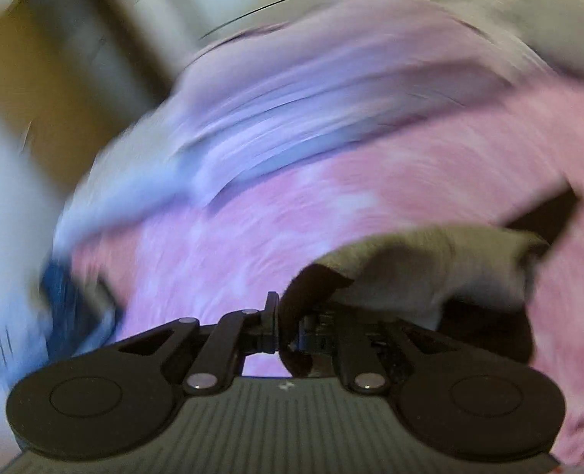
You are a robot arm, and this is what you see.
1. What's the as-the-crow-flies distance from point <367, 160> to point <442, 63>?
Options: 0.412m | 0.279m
0.279m
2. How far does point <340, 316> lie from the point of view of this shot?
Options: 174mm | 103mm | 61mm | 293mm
103mm
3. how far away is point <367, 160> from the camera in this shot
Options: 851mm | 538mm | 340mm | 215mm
538mm
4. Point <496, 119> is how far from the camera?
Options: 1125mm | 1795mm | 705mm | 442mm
442mm
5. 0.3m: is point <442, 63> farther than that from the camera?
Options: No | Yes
Yes
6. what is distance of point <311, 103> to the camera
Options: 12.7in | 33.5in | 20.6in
20.6in
